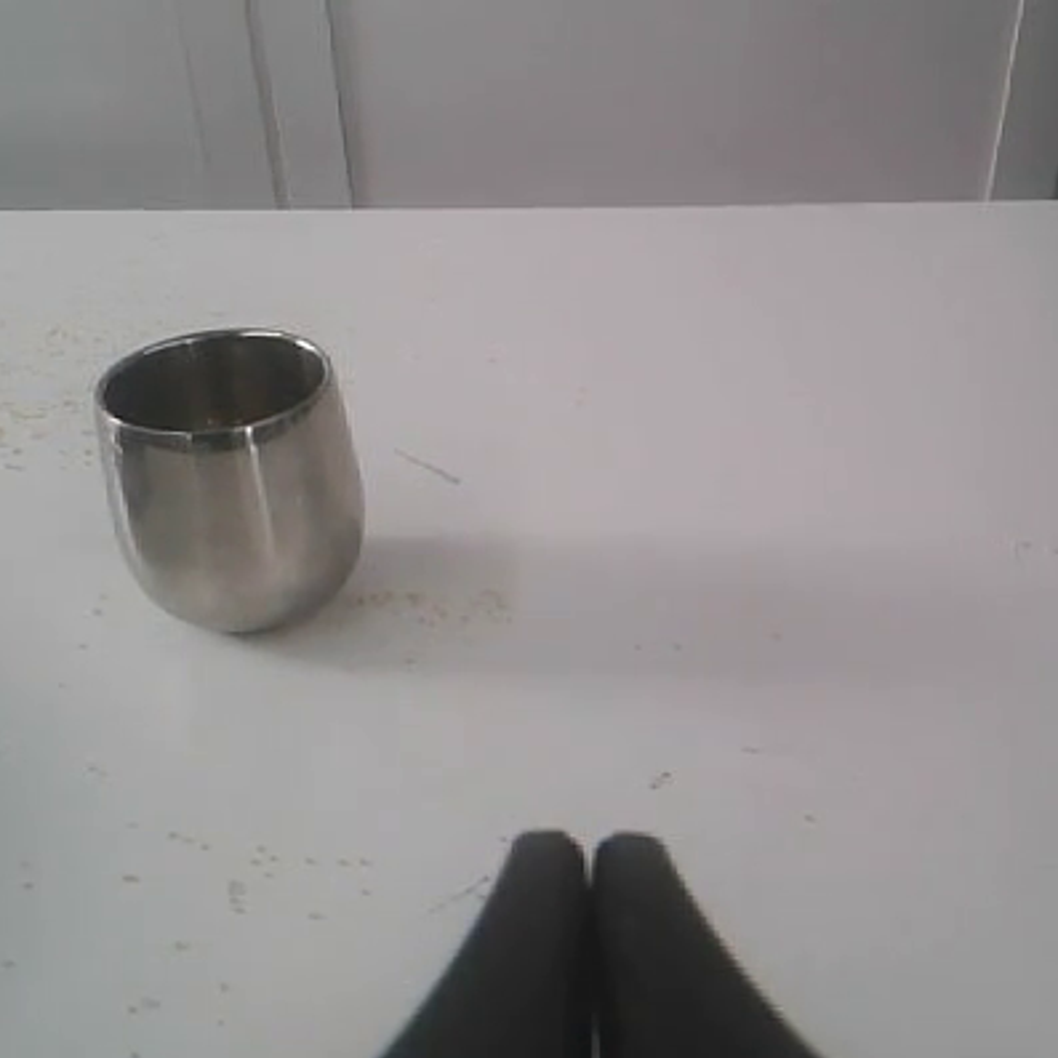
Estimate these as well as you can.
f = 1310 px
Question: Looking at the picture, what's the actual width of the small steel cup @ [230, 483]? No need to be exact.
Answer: It's about 0.07 meters across.

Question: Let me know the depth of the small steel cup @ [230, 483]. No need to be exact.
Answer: Its depth is about 0.36 meters.

